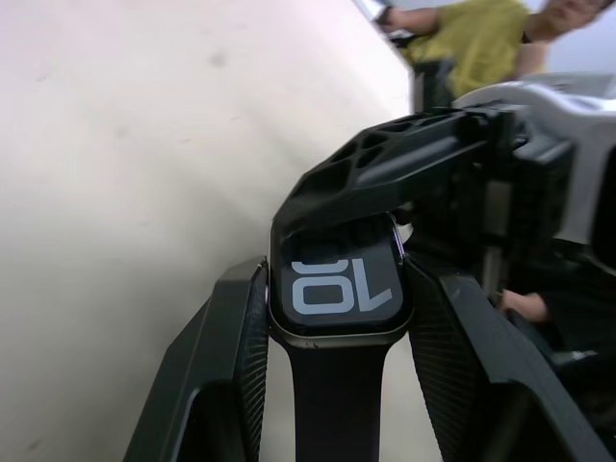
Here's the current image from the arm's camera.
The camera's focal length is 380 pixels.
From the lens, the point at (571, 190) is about 4.5 inches away.
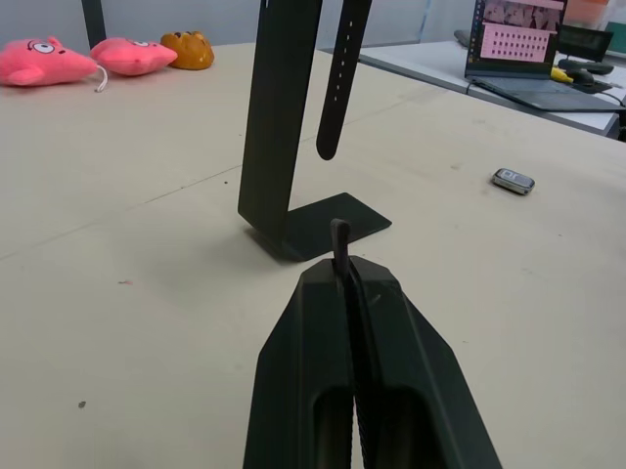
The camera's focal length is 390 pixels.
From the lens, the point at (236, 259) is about 10.0 inches away.
